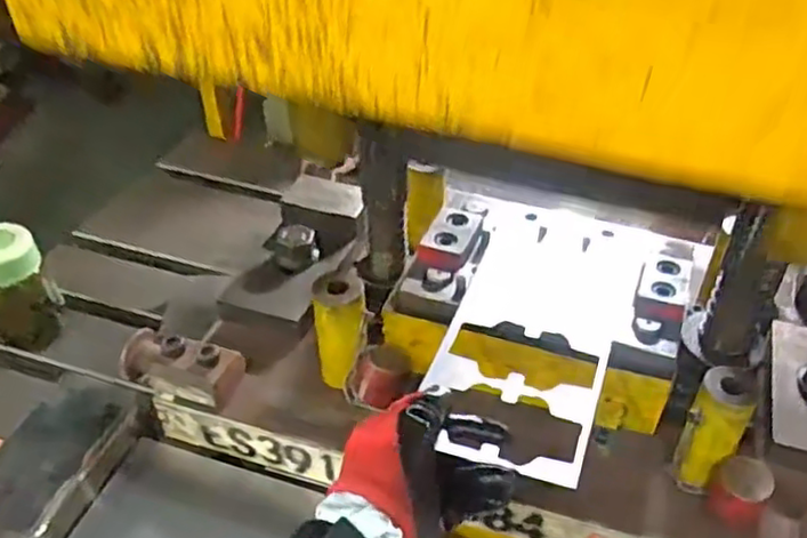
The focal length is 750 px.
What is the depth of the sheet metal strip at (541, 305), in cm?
57.9
